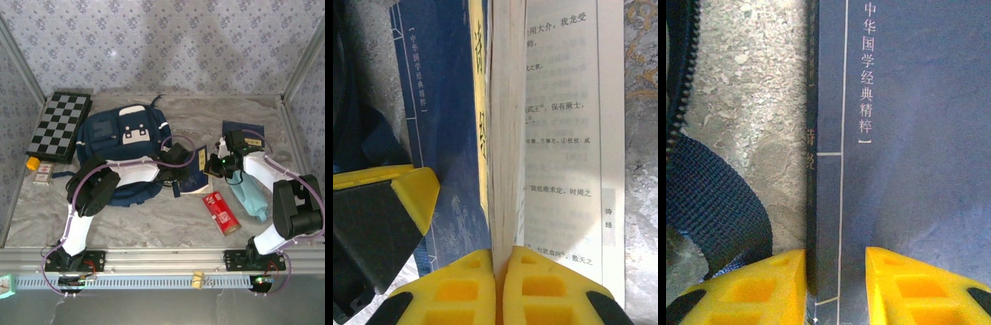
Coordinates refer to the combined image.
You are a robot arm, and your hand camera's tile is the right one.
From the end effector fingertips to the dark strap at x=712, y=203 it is 4.7 cm.
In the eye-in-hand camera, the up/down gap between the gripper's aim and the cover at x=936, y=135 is 3.6 cm up.
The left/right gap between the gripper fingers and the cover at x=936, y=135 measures 4.0 cm right.
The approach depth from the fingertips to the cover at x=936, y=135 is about 3.0 cm.
